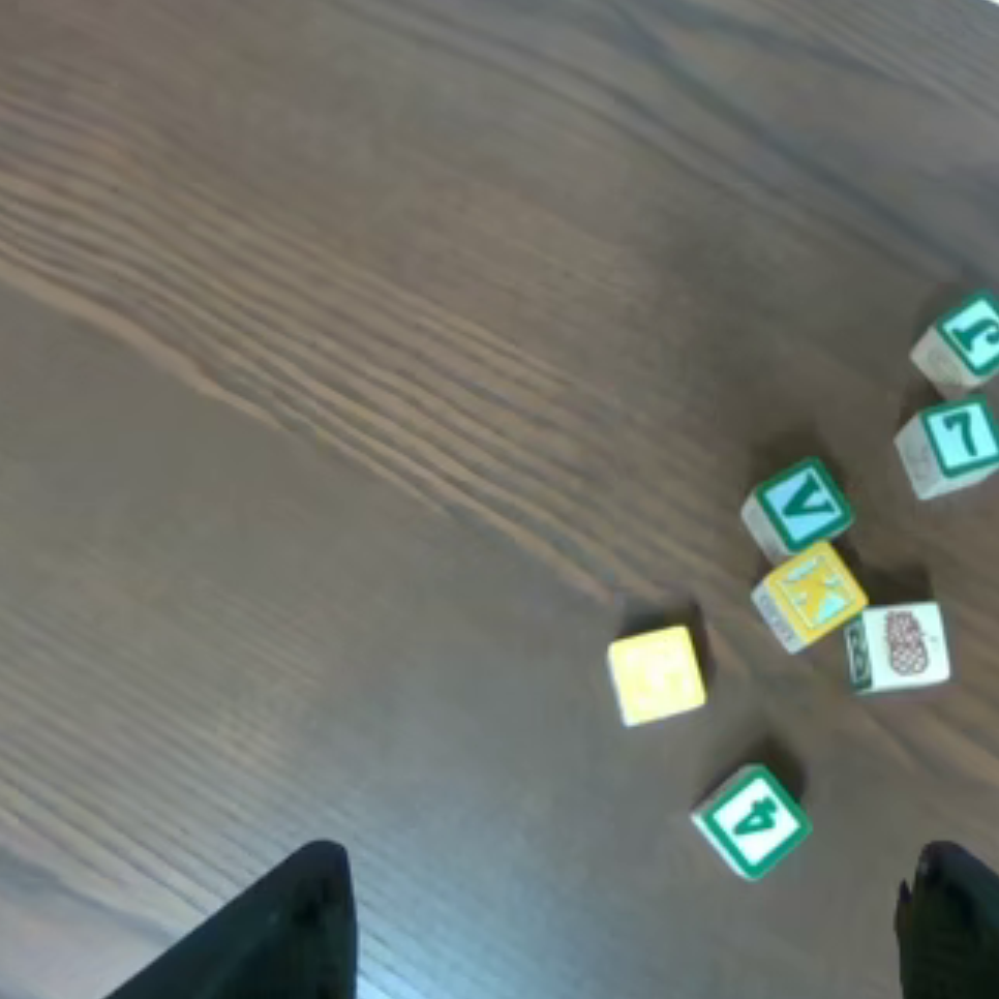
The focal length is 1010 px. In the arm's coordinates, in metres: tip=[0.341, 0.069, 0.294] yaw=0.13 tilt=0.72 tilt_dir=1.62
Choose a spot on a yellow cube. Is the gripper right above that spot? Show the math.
Yellow cube: at (653, 662)
Going straight down, the gripper lands at: (560, 833)
Error right in the image ≈ 0.032 m
Error up in the image ≈ 0.061 m
Image right, in the arm's axes = (cos(yaw), sin(yaw)) = (cos(0.13), sin(0.13)) = (0.992, 0.130)
Image up, in the arm's axes = (-sin(yaw), cos(yaw)) = (-0.130, 0.992)
Move = error right · image right + error up · image up = 0.032 · (0.992, 0.130) + 0.061 · (-0.130, 0.992) = (0.024, 0.065) m
Goal = tip + move = (0.341, 0.069) + (0.024, 0.065) = (0.365, 0.134) m
Length of the move = √(0.024² + 0.065²) = 0.069 m
Lined up (within 0.02 m)? 0.069 ≥ 0.02, so no
